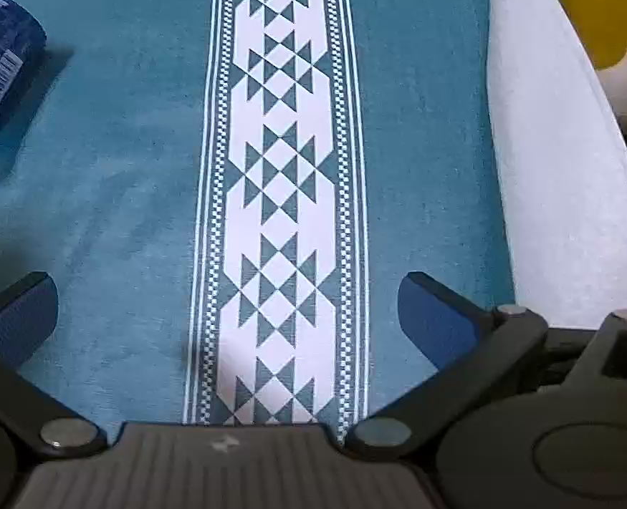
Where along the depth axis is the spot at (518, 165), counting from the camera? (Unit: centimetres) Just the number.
16.0
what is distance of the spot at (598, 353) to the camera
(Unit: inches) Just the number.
3.1
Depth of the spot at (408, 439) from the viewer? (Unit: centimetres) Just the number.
6.3
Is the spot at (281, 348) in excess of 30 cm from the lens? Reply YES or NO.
NO
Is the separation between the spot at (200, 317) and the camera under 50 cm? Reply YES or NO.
YES
